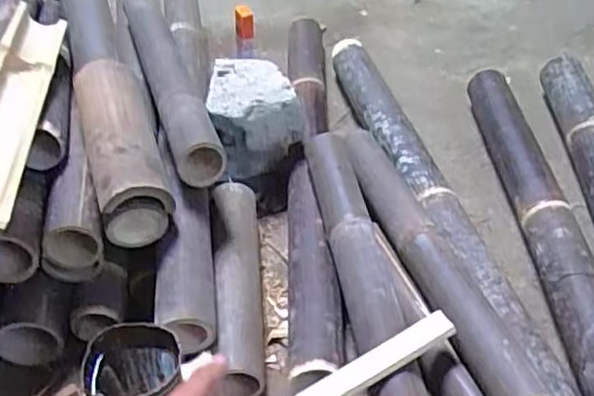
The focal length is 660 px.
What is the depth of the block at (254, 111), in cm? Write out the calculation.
Endpoints: (251, 58), (251, 177)
Actual size ≈ 18.0 cm
Apparent size = 177 − 58 = 119 px
Distance = focal length × actual size ÷ apparent size = 660 × 18.0 ÷ 119 = 99.8 cm
